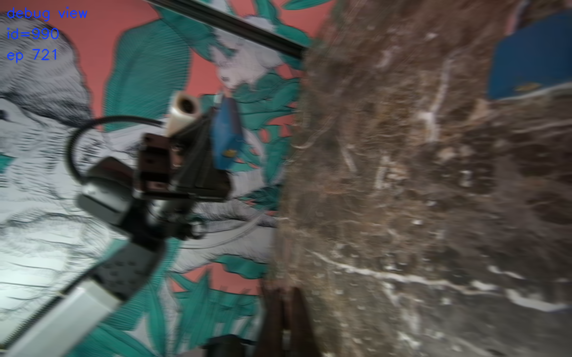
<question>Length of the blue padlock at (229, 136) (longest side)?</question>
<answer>6.6 cm</answer>
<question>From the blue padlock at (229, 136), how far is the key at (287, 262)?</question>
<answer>38.3 cm</answer>
